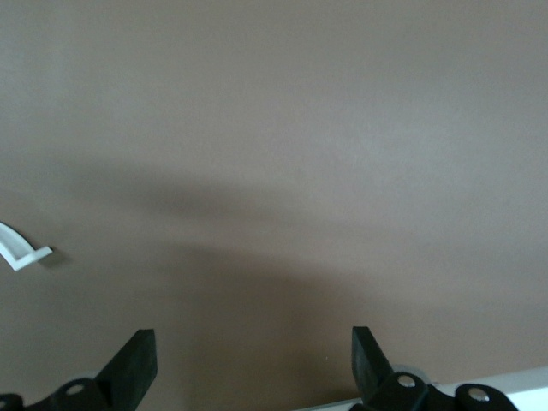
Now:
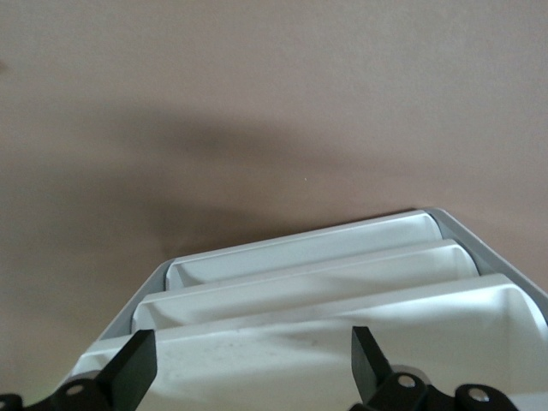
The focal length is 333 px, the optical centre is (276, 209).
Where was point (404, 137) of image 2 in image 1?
[409, 325]
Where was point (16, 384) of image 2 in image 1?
out of view
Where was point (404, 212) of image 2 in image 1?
hidden
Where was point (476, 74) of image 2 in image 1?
[463, 279]
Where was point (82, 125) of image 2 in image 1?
[129, 307]
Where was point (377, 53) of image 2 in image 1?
[385, 262]
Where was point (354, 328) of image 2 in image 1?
on the gripper
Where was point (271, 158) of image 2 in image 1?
[295, 341]
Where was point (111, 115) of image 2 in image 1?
[157, 300]
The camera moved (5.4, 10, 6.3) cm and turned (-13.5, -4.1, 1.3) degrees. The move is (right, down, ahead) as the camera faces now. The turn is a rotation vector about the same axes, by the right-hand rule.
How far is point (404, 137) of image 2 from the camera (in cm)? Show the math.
In image 1: (409, 325)
Lens distortion: small
With the camera's turn undone = (409, 325) rotated by (13.5, 4.1, -1.3) degrees = (432, 241)
Shift in y = 241 - 137 = 104 px
Pixels from centre = 241 - 209 = 32 px
Depth = (focal length * move down - pixels from centre * move ahead) / shift = (333 * 10 - 32 * 6.3) / 104 = (3330 - 201.6) / 104 = 3128.4 / 104 = 30.1 cm
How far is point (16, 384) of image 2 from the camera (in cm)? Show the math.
In image 1: out of view, so can't triangulate
Estimated depth ~ 42.7 cm
